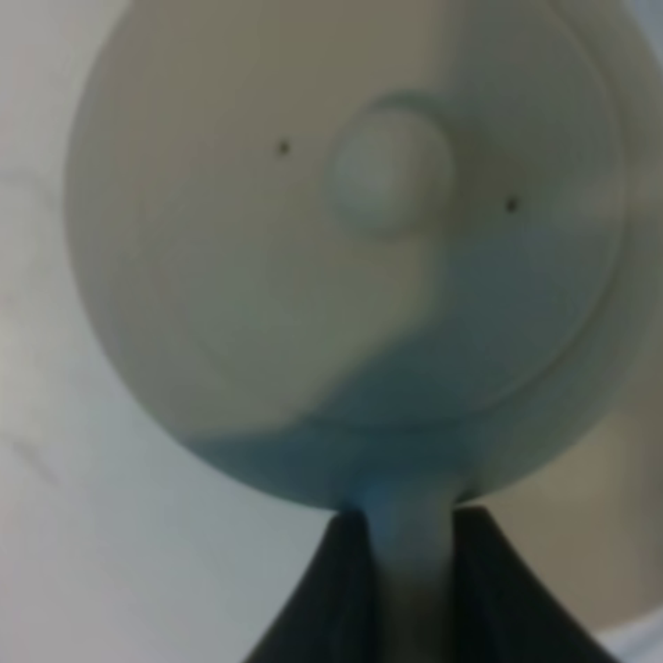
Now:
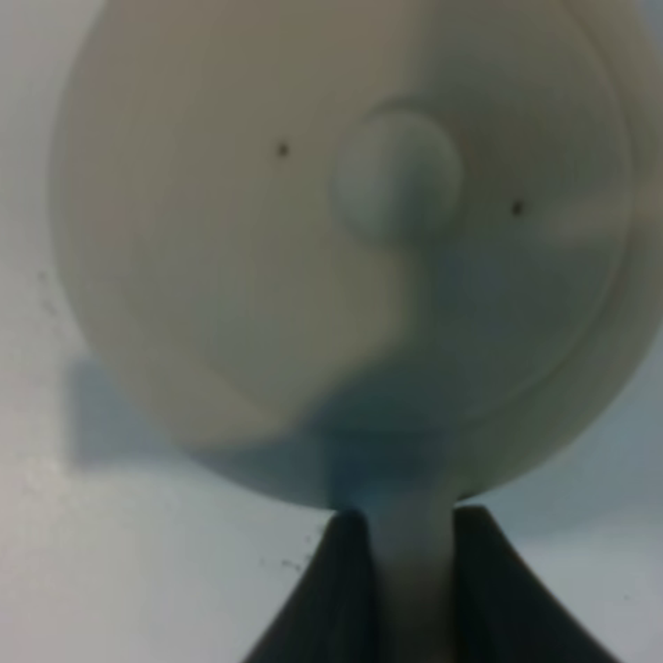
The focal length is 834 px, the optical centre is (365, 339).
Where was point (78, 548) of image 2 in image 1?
[258, 601]
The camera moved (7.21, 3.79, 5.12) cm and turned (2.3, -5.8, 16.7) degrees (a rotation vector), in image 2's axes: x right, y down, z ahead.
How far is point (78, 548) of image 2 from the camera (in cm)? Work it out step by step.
Same point in image 1: (258, 601)
Lens distortion: small
Corrected for the turn = (258, 601) rotated by (-2.3, 5.8, -16.7) degrees = (426, 645)
Parallax in x = 426 - 78 = 348 px
Pixels from centre = 426 - 365 = 61 px
Depth = (focal length * move right - pixels from centre * move ahead) / parallax = (834 * 7.21 - 61 * 5.12) / 348 = (6013.14 - 312.32) / 348 = 5700.82 / 348 = 16.4 cm
